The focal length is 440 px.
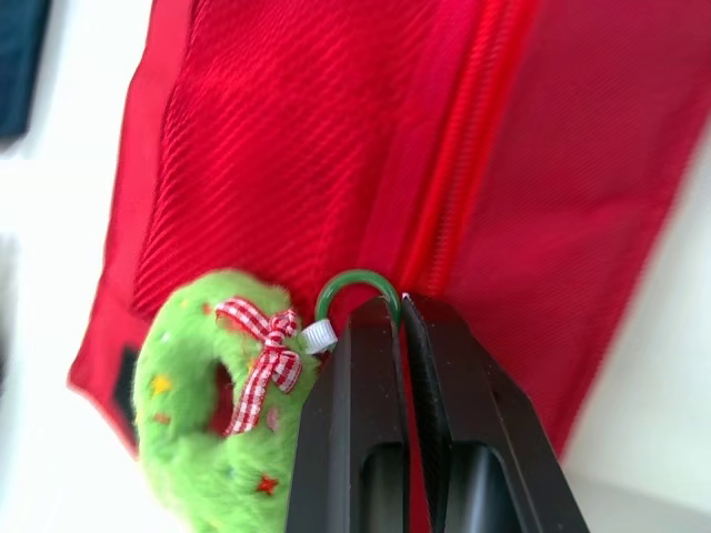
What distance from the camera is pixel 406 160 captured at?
4.01 inches

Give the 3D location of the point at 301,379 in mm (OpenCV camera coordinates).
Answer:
(-13, 25, 98)

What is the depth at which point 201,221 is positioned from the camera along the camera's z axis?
0.122 m

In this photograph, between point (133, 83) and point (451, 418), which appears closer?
point (451, 418)

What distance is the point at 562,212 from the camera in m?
0.095

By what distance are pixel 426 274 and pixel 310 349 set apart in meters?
0.032

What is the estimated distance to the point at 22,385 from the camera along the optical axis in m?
0.238

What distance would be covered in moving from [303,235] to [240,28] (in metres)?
0.067

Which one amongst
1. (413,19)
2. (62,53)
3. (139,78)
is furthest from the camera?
(62,53)

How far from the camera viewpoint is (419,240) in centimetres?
9.9

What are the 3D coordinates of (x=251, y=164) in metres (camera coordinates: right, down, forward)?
(-0.029, -0.029, 0.119)

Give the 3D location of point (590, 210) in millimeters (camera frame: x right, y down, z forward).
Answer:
(51, -13, 95)

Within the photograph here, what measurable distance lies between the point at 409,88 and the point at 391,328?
2.30 inches

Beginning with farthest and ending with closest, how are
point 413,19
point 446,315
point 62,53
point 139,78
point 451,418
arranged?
point 62,53
point 139,78
point 413,19
point 446,315
point 451,418

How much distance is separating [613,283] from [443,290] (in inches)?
1.45

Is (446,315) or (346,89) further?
(346,89)

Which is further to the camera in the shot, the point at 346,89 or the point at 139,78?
the point at 139,78

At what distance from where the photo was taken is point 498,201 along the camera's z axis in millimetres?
94

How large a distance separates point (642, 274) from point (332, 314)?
0.229 ft

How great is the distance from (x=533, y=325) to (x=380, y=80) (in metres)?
0.068

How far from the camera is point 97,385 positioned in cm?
15.4

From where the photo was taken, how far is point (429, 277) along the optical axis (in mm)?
98

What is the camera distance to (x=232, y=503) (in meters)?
0.096
